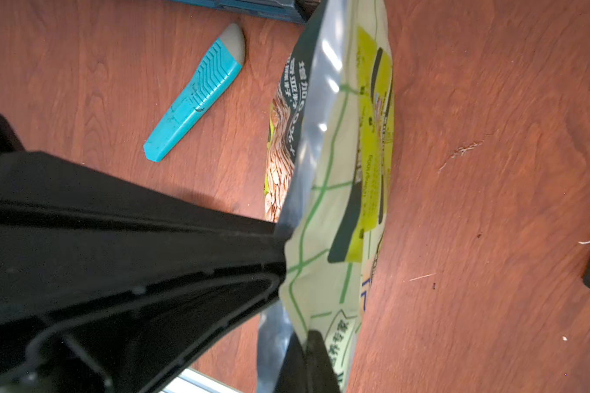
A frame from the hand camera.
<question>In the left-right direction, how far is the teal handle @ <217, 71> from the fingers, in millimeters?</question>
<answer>left: 88 mm</answer>
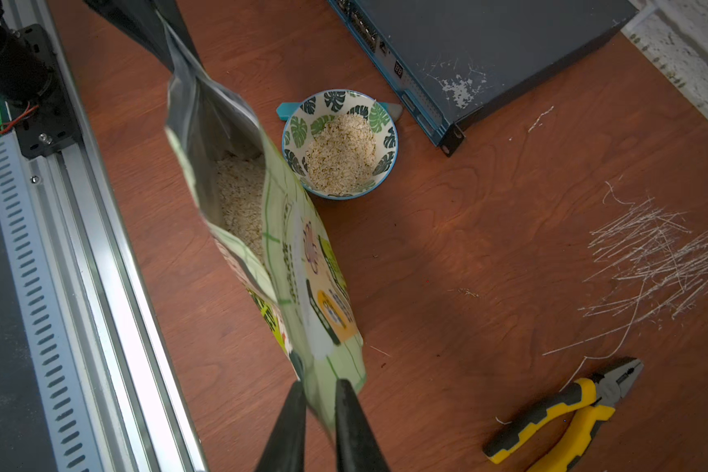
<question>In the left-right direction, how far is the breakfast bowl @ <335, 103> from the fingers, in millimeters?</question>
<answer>right: 11 mm</answer>
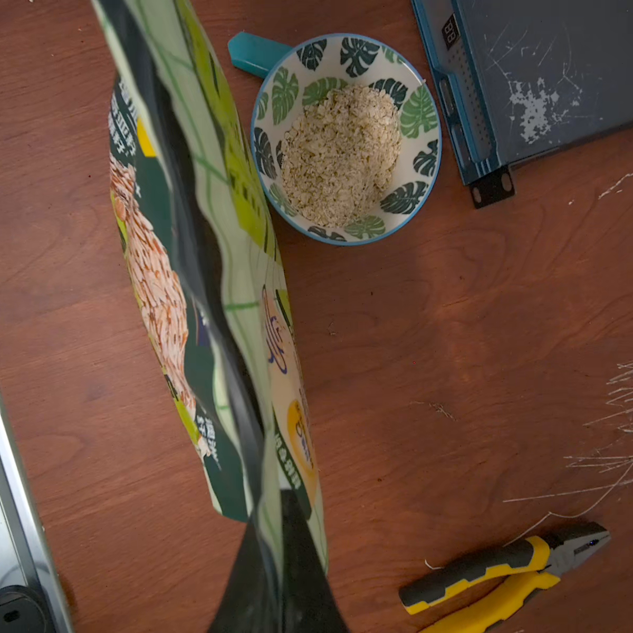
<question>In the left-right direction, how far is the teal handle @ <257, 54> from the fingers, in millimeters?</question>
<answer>left: 20 mm</answer>
